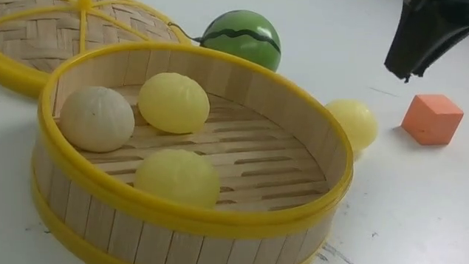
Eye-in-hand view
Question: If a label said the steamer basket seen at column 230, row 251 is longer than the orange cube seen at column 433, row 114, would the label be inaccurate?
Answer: no

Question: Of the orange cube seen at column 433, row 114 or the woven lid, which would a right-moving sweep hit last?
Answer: the orange cube

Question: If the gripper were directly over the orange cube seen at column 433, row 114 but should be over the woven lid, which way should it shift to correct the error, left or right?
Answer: left

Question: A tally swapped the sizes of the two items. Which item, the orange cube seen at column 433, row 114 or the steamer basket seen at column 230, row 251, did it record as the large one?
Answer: the orange cube

